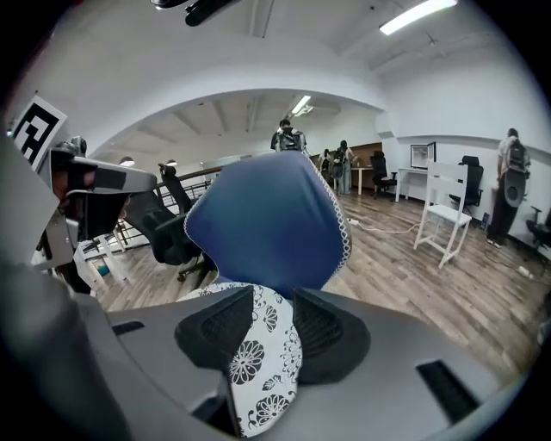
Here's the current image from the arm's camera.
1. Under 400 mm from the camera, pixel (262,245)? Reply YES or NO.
YES.
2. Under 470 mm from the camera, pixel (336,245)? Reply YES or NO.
YES.
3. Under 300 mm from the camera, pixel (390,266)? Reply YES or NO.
NO.
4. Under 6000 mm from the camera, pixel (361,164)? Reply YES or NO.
YES.
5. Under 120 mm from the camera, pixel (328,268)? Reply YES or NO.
NO.
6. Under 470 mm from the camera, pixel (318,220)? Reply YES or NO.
YES.
